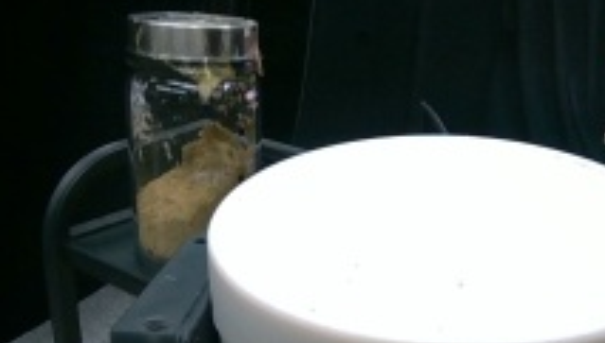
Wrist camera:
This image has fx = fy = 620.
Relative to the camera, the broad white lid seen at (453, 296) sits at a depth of 6 cm.
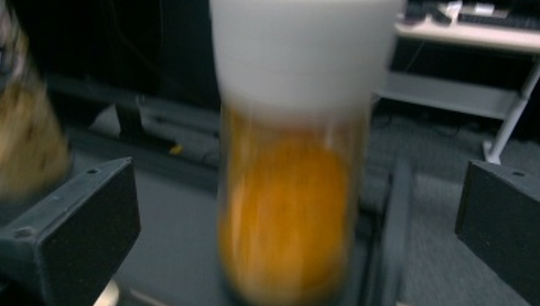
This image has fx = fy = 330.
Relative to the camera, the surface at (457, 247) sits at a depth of 140 cm.
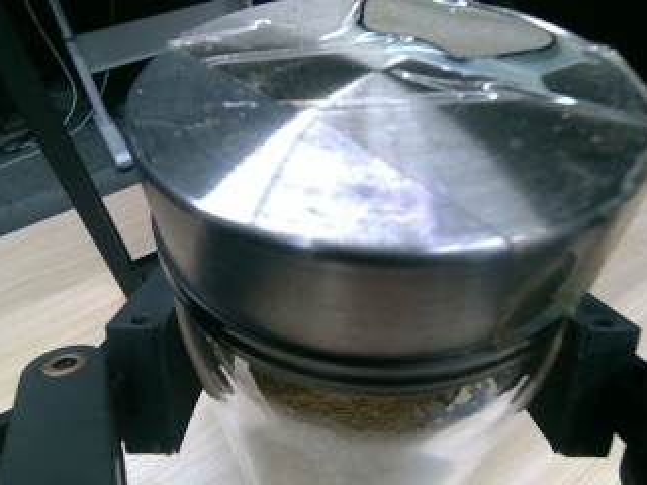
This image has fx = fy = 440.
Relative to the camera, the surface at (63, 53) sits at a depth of 190 cm.
